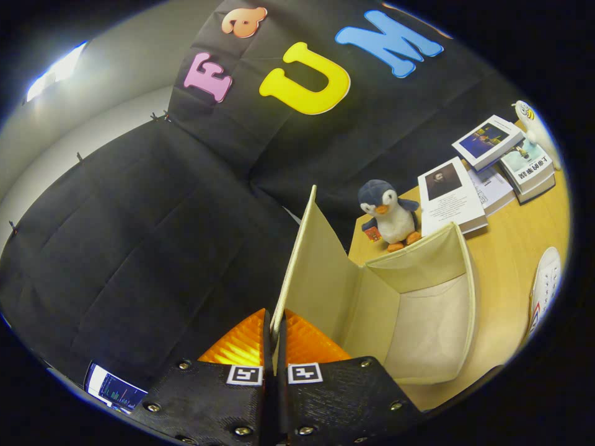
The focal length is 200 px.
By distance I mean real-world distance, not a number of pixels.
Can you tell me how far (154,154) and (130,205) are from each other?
0.347m

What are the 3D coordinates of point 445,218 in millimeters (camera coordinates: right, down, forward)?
(350, -15, 384)

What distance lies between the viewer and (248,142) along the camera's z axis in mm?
907

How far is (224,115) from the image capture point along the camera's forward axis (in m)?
0.827

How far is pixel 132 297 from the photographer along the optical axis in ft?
1.658

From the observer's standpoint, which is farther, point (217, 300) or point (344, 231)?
point (344, 231)

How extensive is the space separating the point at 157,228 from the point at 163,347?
0.544 meters

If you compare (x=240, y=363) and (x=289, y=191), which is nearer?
(x=240, y=363)

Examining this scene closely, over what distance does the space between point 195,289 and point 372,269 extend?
0.639 m

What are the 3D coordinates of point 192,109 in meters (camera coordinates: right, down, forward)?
(-0.546, -0.729, 0.837)

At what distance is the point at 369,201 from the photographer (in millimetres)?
490

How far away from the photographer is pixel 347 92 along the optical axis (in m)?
0.588

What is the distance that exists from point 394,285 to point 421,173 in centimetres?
57.8

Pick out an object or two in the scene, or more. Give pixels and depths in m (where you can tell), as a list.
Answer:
- toy penguin (390, 215): 0.488 m
- wooden table (504, 248)
- storage box (429, 322): 0.291 m

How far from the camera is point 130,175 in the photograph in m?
0.674

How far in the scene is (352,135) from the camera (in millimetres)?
716

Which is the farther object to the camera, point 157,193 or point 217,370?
point 157,193

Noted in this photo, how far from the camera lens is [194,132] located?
0.952 metres
